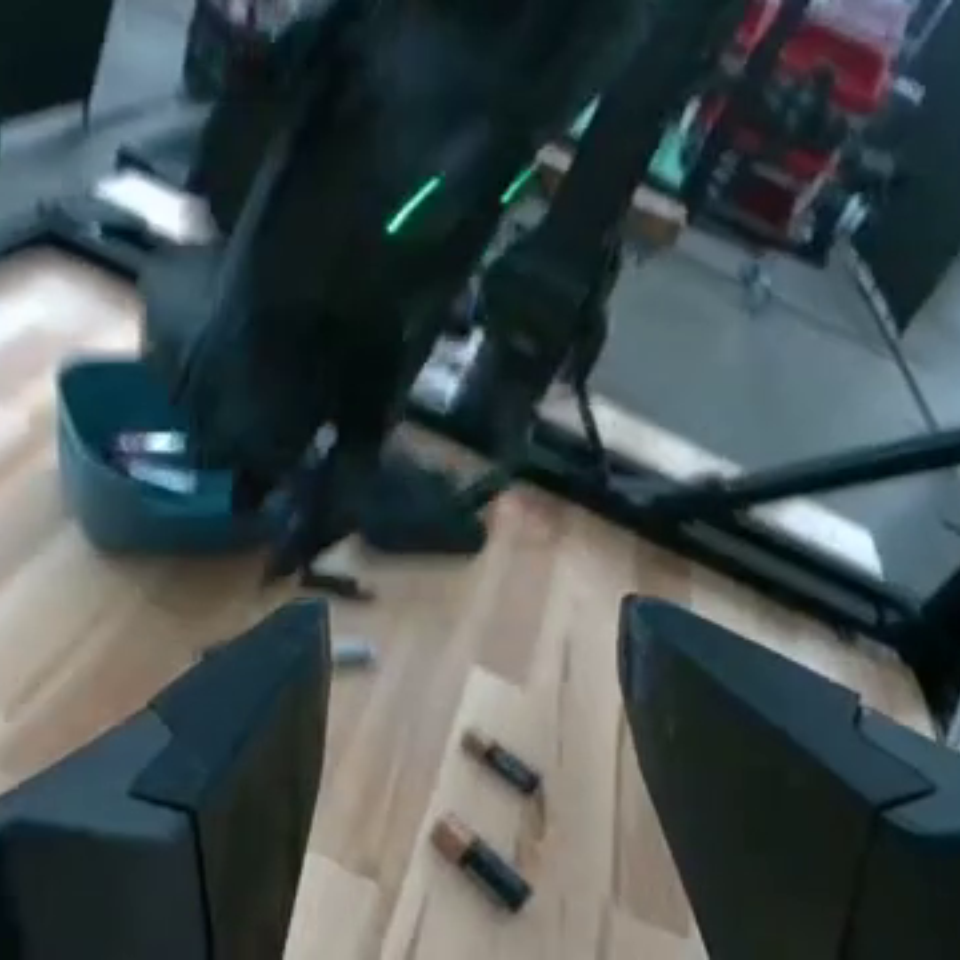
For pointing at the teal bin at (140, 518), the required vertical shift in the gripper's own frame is down.
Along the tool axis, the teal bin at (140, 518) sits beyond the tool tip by 30.4 centimetres.
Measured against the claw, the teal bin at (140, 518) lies left.
